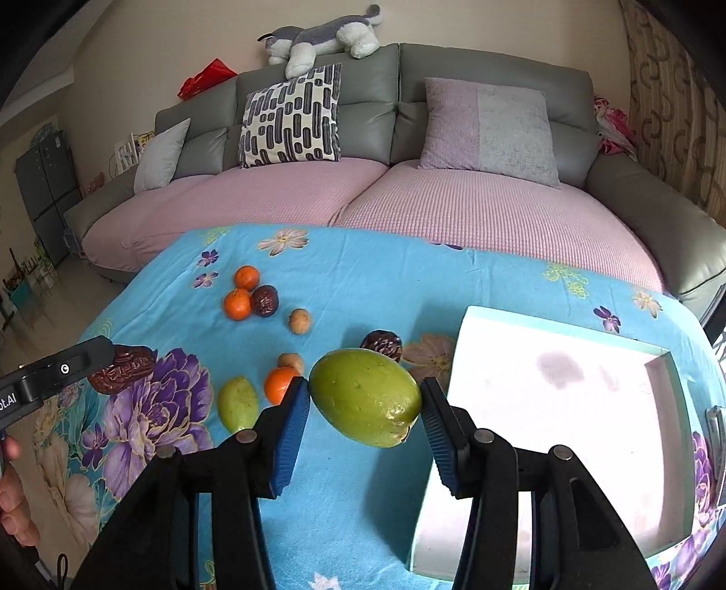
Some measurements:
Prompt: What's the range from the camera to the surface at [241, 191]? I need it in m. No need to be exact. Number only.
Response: 0.65

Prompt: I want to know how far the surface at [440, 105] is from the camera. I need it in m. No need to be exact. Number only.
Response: 0.62

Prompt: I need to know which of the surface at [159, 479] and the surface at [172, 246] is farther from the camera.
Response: surface at [172, 246]

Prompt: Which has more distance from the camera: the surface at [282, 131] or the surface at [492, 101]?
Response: surface at [282, 131]

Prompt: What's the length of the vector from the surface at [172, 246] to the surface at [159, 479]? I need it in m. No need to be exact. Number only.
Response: 0.55

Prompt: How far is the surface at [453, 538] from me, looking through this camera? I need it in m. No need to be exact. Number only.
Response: 0.14

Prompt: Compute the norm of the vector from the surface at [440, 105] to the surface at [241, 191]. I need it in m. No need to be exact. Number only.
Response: 0.62

